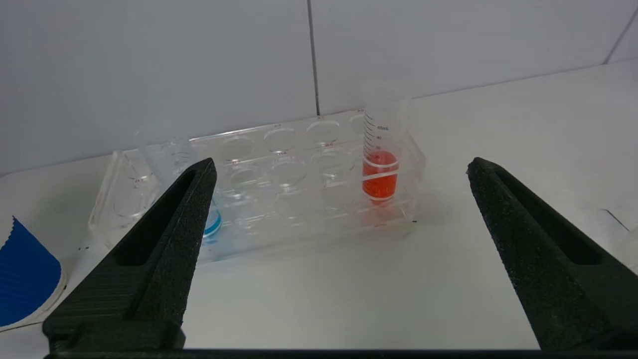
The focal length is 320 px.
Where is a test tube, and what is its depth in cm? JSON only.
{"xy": [386, 150], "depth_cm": 22.6}
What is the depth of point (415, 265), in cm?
26.4
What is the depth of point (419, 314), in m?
0.235
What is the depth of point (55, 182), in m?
0.368
